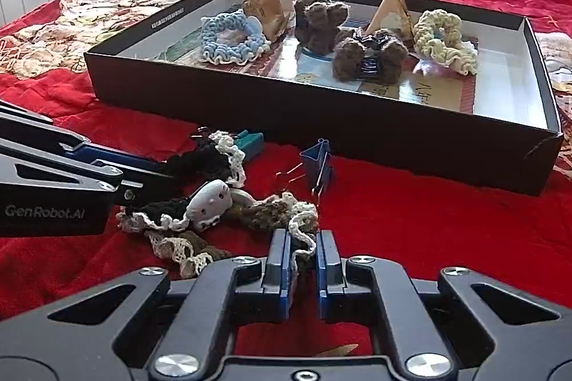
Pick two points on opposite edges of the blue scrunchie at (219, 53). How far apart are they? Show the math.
True size ~ 5.4 cm
Edge pixels: (201, 43), (263, 34)
Apparent size = sqrt((263 - 201)**2 + (43 - 34)**2) = 63 px
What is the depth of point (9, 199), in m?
0.11
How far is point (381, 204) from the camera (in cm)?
21.3
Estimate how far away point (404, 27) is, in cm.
33.9
